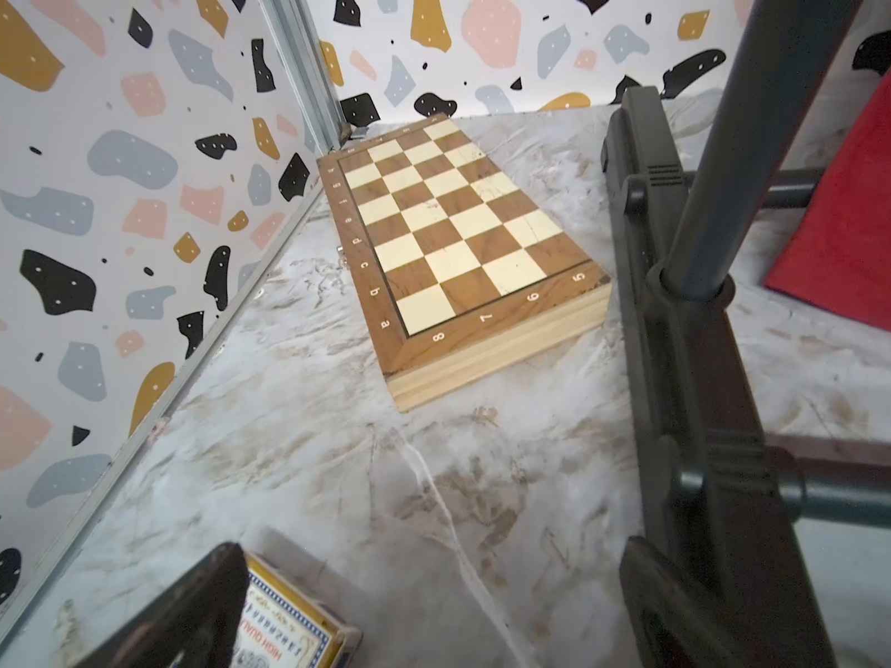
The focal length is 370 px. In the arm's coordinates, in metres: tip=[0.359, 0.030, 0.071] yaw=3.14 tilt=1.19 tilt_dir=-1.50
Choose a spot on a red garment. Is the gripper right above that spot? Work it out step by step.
Red garment: at (876, 258)
Spot straight below the gripper: (461, 602)
Offset right in the picture ≈ 0.211 m
Offset up in the picture ≈ 0.124 m
Picture right, in the arm's axes = (cos(yaw), sin(yaw)) = (cos(3.14), sin(3.14)) = (-1.000, 0.002)
Picture up, in the arm's axes = (-sin(yaw), cos(yaw)) = (-0.002, -1.000)
Move = offset right × picture right + offset up × picture up = 0.211 × (-1.000, 0.002) + 0.124 × (-0.002, -1.000) = (-0.211, -0.124) m
New position = tip + move = (0.359, 0.030) + (-0.211, -0.124) = (0.148, -0.094) m
Distance to move = √((-0.211)² + (-0.124)²) = 0.245 m
Lined up (within 0.02 m)? 0.245 ≥ 0.02, so no
